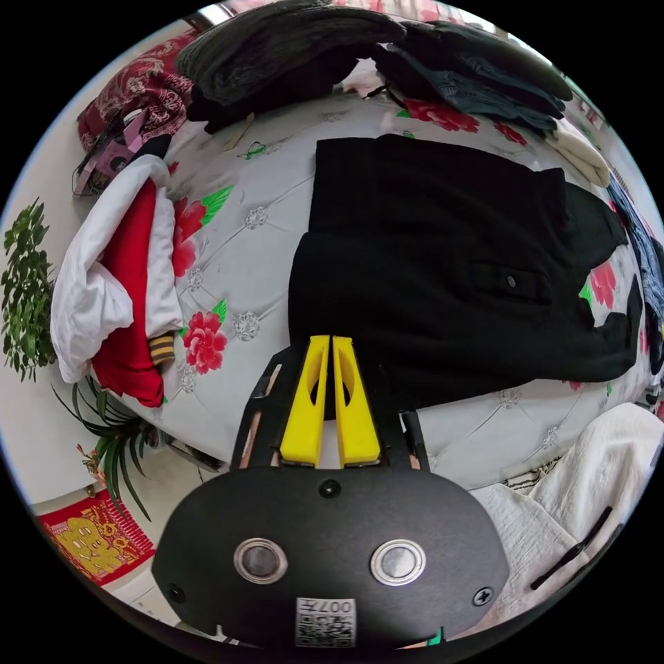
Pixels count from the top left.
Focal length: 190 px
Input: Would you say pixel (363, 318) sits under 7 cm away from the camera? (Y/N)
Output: N
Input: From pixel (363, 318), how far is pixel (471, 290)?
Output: 9.8 cm
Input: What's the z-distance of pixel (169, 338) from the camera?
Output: 18.5 cm
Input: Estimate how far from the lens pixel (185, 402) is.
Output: 18.5 cm
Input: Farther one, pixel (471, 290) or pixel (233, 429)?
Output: pixel (233, 429)
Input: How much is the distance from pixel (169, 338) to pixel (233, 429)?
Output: 13.4 cm
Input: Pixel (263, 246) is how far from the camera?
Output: 17.5 cm
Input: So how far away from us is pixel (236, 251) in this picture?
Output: 18.0 cm
